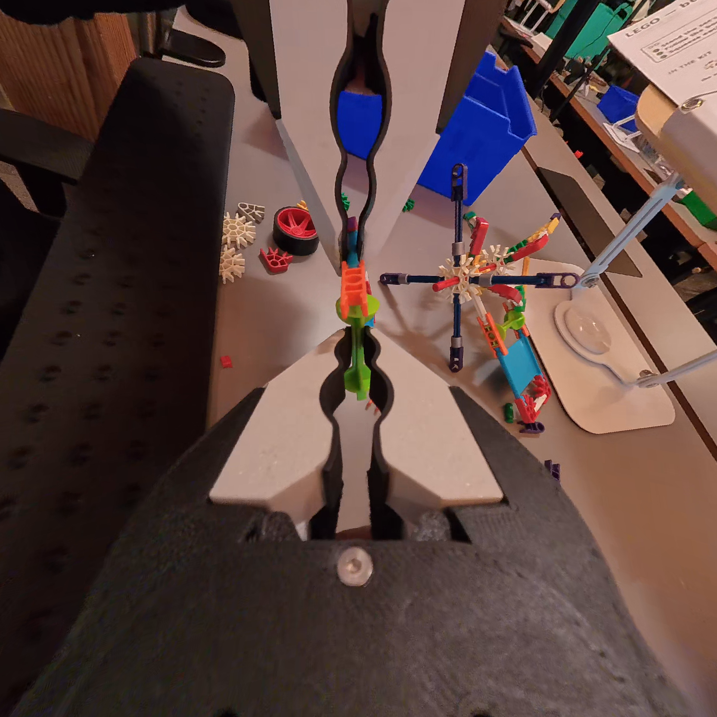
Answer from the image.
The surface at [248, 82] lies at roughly 388 millimeters from the camera.
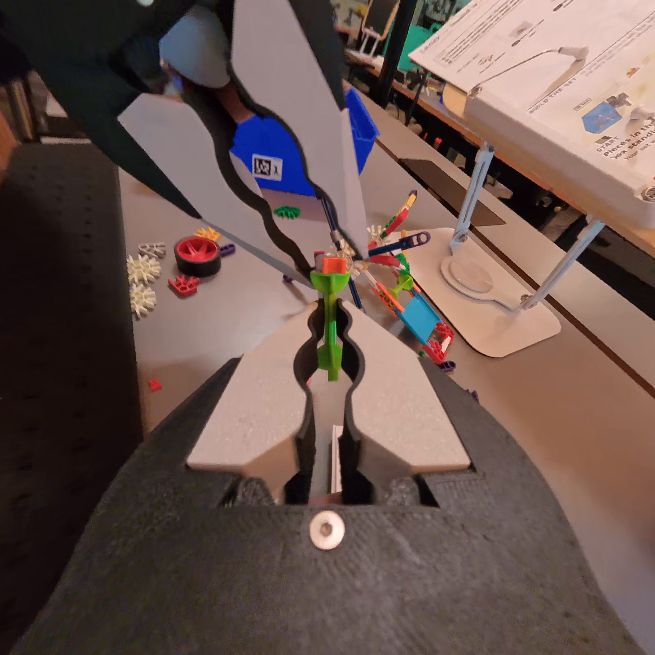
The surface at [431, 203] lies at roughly 529 millimeters from the camera.
